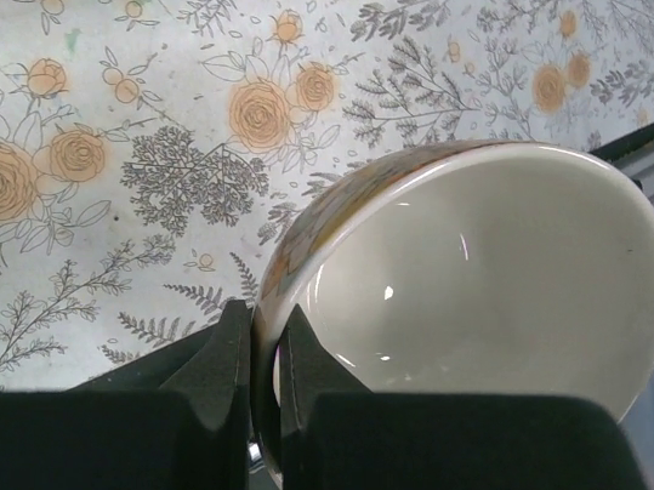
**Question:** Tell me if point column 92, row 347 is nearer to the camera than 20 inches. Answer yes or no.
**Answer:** Yes

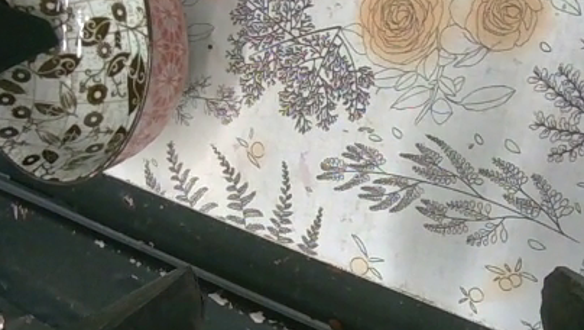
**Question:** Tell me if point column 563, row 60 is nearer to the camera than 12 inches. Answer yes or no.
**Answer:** Yes

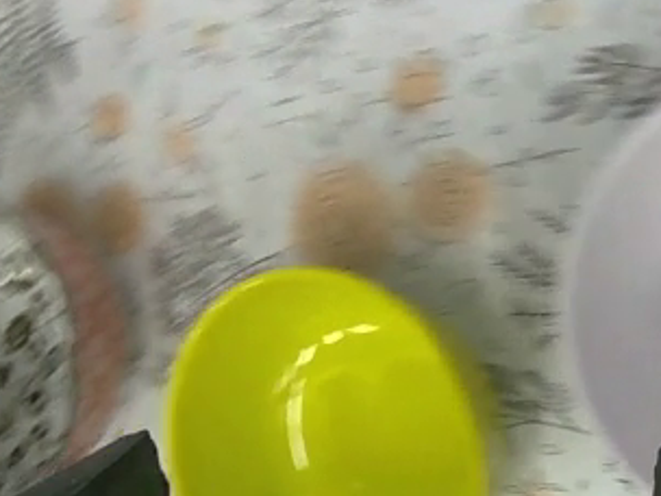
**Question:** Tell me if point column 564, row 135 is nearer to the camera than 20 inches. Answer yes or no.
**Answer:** Yes

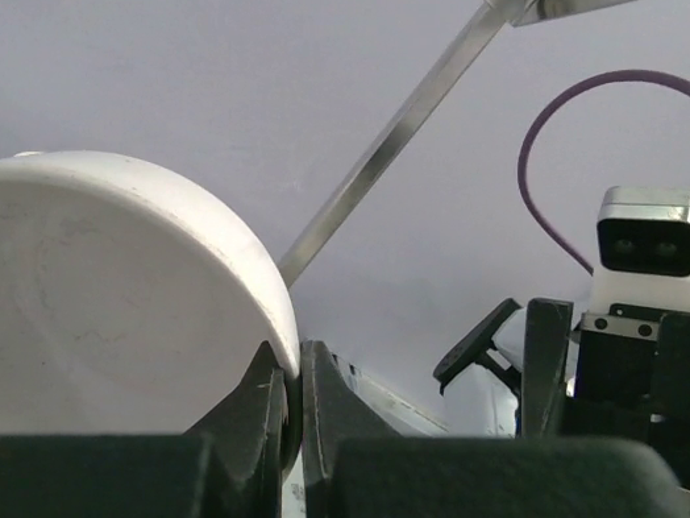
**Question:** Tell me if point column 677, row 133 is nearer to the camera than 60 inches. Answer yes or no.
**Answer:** Yes

